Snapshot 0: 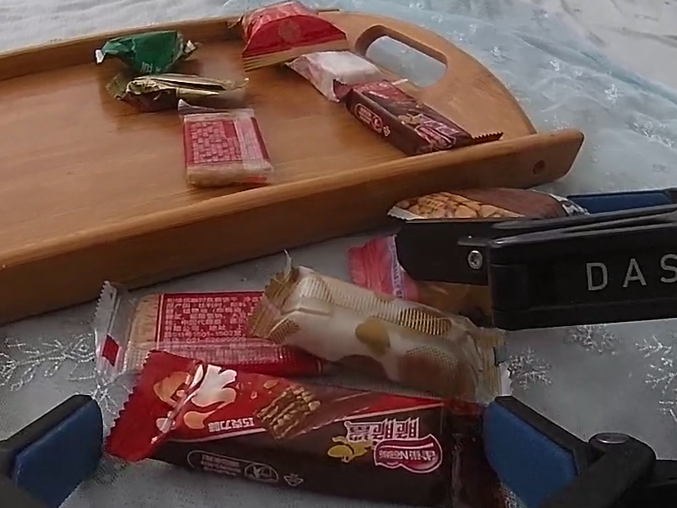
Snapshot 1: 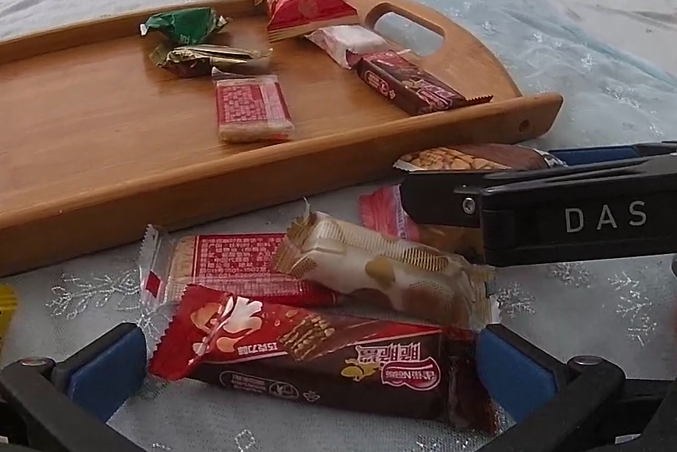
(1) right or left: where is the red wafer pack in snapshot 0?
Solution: Left.
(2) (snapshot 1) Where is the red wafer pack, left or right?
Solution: Left.
